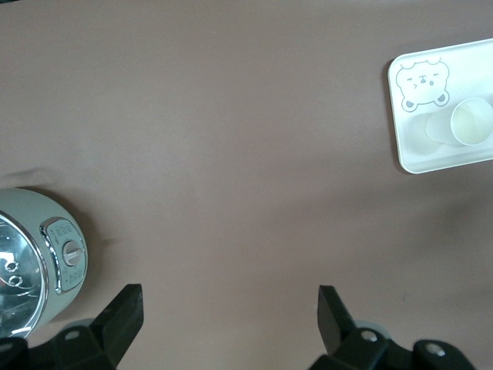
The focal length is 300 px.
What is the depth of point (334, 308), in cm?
12.6
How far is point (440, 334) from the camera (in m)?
0.608
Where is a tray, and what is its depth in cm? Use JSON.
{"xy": [430, 80], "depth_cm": 55.6}
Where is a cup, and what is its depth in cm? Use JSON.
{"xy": [464, 123], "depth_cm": 51.7}
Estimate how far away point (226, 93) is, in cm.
54.6
